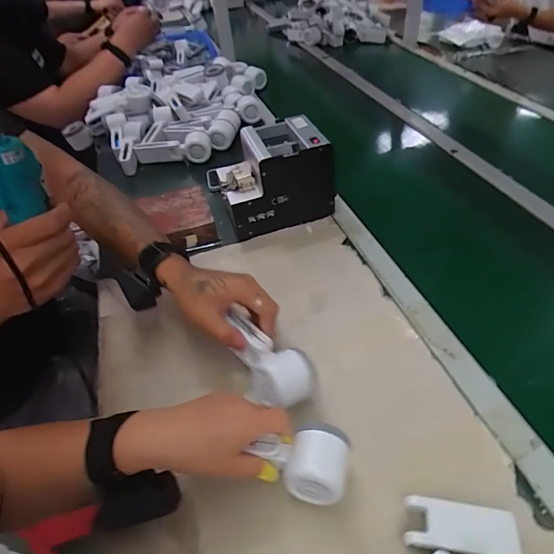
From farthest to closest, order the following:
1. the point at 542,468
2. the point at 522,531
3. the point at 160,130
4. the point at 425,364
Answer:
the point at 160,130
the point at 425,364
the point at 542,468
the point at 522,531

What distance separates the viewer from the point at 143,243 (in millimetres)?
539

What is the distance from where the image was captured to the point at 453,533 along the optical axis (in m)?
0.352

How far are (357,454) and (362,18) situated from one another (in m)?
1.498

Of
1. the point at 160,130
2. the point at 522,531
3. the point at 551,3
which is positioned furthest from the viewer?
the point at 551,3

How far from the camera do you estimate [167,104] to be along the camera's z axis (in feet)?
3.024

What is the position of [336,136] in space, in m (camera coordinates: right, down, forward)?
(0.241, -0.556, 1.528)

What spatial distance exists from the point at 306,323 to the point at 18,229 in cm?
33.9

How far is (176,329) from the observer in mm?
575

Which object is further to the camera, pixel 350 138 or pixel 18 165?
pixel 350 138

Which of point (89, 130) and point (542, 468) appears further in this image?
point (89, 130)

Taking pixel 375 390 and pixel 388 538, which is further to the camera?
pixel 375 390

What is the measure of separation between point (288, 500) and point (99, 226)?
41.4 cm

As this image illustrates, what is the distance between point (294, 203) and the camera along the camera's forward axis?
2.174 ft

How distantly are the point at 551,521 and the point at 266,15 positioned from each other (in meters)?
1.921

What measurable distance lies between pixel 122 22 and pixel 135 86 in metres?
0.236

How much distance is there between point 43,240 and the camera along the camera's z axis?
412 millimetres

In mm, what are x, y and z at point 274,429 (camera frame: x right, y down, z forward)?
(0, 142, 380)

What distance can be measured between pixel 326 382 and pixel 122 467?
23.4cm

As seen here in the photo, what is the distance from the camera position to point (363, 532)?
0.372 m

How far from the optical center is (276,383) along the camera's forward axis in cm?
43.4

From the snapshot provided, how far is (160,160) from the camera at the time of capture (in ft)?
2.850

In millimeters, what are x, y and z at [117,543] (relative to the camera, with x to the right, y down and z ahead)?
(-142, 241, 390)
